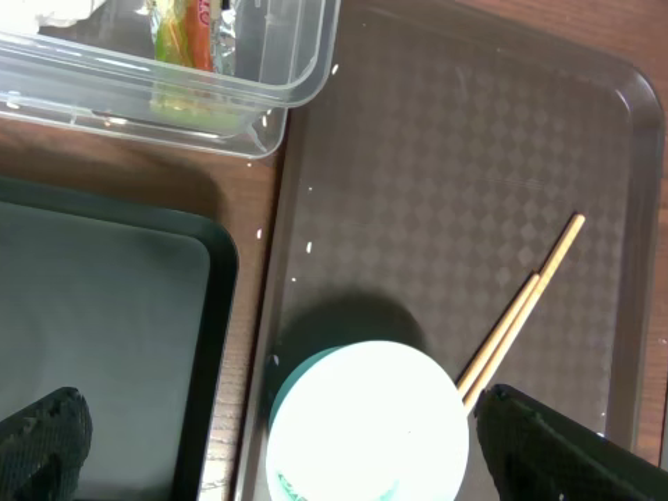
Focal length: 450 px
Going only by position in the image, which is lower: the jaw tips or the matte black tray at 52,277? the jaw tips
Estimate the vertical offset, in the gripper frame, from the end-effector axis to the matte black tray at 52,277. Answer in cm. 5.0 down
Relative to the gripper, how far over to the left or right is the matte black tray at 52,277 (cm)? 12.5 left
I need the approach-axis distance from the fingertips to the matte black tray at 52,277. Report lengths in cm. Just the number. 14.5
